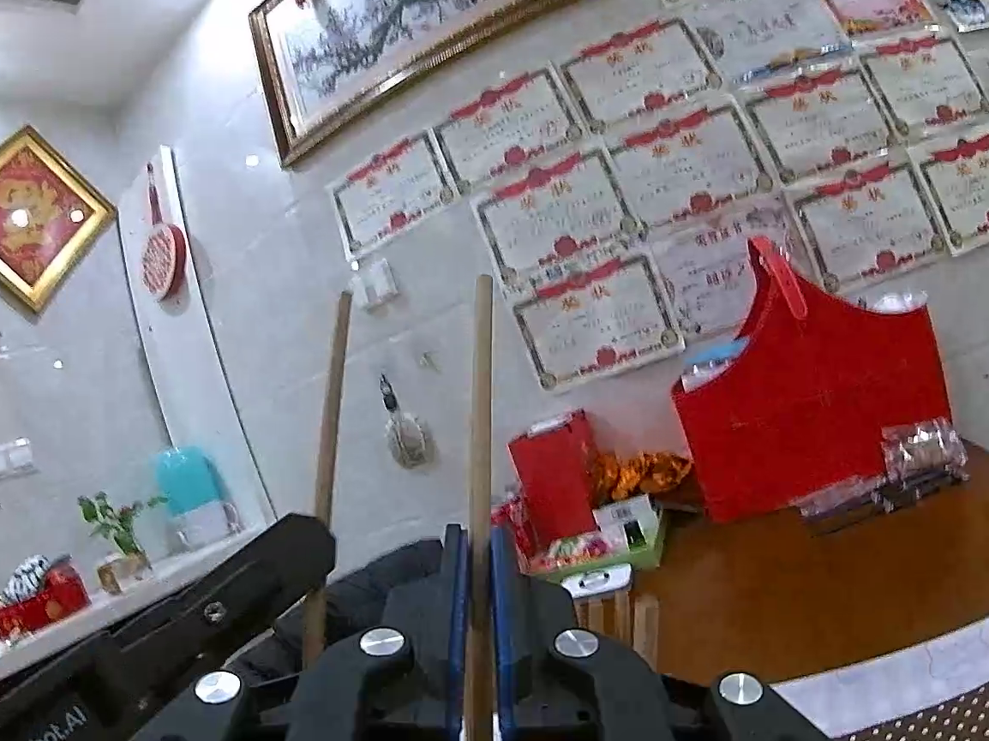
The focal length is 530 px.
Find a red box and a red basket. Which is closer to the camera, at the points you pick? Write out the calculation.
Red box: pixel (555, 456), depth ≈ 84.5 cm
Red basket: pixel (799, 414), depth ≈ 61.7 cm
Comparison: 61.7 < 84.5
Closer: red basket
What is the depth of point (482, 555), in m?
0.115
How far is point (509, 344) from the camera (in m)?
0.987
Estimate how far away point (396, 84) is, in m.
0.955
